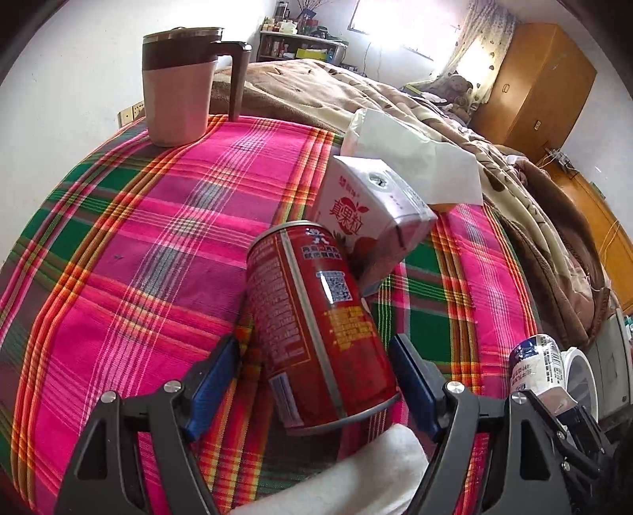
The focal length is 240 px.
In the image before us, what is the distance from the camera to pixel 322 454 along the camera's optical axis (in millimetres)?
96

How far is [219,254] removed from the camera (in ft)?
0.475

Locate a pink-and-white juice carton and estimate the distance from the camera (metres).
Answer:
(368, 214), 0.098 metres

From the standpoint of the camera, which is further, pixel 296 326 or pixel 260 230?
pixel 260 230

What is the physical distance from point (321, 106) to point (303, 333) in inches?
21.95

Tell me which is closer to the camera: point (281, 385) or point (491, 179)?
point (281, 385)

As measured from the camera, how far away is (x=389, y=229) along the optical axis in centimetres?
9.2

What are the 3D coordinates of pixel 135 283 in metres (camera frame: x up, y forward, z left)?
(-0.006, 0.118, 0.107)

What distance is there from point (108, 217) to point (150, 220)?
0.042 metres

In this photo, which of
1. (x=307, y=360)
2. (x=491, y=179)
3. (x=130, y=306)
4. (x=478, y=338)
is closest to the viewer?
(x=307, y=360)

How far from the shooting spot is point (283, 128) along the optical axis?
25.9cm

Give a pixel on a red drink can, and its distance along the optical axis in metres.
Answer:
(317, 317), 0.085 metres

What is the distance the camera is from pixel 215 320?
122 millimetres

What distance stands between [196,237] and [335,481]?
159mm

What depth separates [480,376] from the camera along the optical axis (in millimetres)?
137

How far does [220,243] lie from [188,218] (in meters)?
0.034

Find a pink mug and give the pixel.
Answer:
(178, 87)

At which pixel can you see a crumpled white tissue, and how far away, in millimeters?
(356, 475), 78 millimeters

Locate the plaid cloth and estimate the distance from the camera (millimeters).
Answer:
(139, 238), 135 millimeters

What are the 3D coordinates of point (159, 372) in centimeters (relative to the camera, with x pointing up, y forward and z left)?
(-5.0, 9.7, 7.7)

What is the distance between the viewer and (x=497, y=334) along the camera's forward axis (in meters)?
0.163

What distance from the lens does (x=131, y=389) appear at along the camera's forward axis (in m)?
0.087
